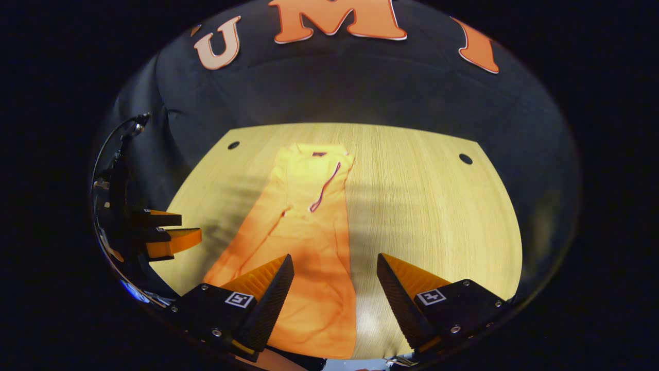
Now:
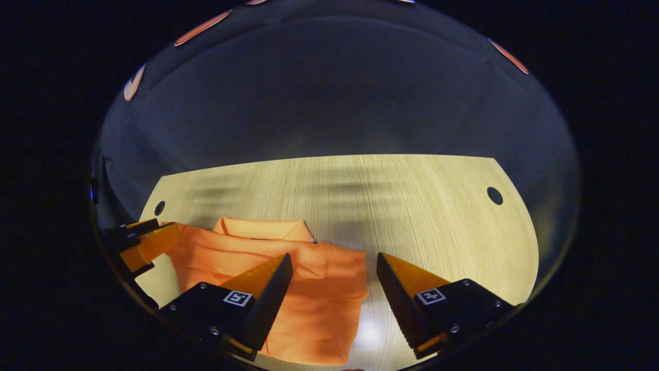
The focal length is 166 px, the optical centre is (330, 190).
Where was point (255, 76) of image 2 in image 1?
[327, 79]
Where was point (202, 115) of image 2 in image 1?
[290, 92]
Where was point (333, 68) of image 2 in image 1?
[365, 81]
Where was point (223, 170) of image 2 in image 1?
[292, 128]
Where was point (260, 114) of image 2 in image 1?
[326, 98]
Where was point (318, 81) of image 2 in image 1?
[358, 87]
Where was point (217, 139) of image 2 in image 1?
[295, 108]
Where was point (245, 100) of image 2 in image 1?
[320, 90]
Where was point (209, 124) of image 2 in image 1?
[293, 99]
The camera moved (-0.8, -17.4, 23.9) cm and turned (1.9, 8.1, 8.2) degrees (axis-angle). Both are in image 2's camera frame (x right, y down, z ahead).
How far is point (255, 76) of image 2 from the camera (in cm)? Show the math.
Same point in image 1: (327, 79)
Lens distortion: too large to triangulate
Depth ~ 16.8 cm
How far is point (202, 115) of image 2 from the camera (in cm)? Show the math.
Same point in image 1: (290, 92)
Lens distortion: too large to triangulate
Depth ~ 21.4 cm
